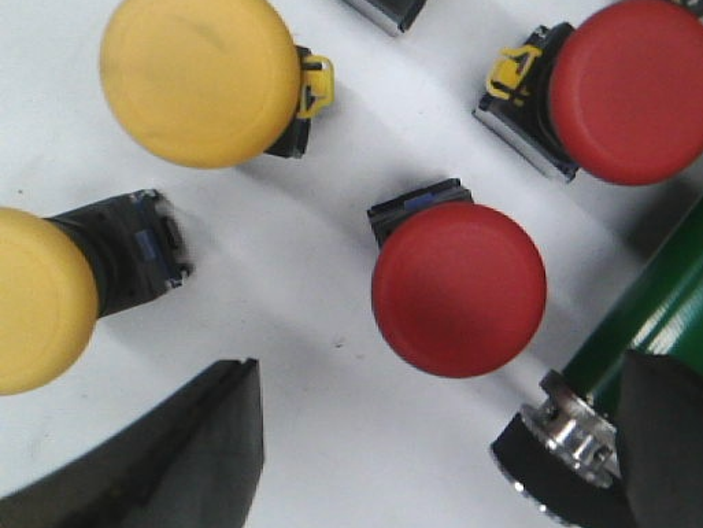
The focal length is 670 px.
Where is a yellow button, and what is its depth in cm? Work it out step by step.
Location: (198, 67)
Edges: (145, 149), (276, 10)
Apparent size = sqrt((276 - 145)^2 + (149 - 10)^2) = 191 px
Real size ≈ 3.8 cm
Distance = focal length * real size / apparent size = 670 * 3.8 / 191 = 13.3 cm
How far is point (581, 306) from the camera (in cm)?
22.5
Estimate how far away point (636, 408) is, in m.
0.114
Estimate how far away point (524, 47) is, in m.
0.175
